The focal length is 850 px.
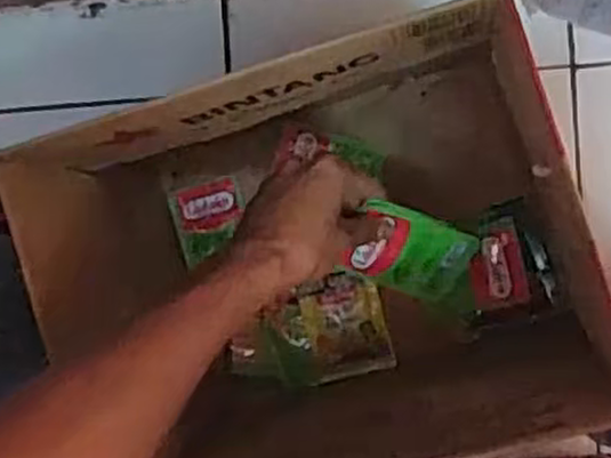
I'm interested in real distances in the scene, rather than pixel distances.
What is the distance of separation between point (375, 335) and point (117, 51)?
1.170 feet

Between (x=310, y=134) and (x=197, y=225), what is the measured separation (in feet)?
0.453

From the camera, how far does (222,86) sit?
1.696ft

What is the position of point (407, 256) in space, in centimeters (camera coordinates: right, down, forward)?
(7.4, 1.9, 61.4)

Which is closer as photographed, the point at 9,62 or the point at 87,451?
the point at 87,451

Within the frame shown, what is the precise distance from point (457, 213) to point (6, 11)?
1.503 feet

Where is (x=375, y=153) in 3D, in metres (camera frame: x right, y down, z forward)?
(0.062, -0.067, 0.745)

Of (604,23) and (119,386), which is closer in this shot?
(604,23)

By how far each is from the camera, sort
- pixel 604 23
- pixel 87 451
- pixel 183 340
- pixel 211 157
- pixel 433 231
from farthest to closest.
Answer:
pixel 211 157 > pixel 433 231 > pixel 183 340 > pixel 87 451 > pixel 604 23

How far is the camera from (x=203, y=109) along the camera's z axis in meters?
0.533

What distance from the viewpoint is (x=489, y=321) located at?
714 millimetres

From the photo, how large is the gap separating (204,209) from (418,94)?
0.222 m

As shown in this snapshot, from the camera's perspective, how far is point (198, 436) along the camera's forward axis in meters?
0.626

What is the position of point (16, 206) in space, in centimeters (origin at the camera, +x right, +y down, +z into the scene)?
(-17.0, -1.4, 50.2)

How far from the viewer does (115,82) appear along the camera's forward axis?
0.812m

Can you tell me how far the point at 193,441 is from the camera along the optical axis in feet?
2.039

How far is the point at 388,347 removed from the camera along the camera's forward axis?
751 mm

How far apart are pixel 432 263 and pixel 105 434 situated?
1.032ft

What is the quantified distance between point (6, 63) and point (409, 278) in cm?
45.4

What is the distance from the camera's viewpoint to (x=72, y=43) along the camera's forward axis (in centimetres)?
79.7

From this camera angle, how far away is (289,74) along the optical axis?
513 mm

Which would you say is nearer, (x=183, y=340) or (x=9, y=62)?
(x=183, y=340)

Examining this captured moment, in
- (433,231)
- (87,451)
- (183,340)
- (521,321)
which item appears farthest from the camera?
(521,321)
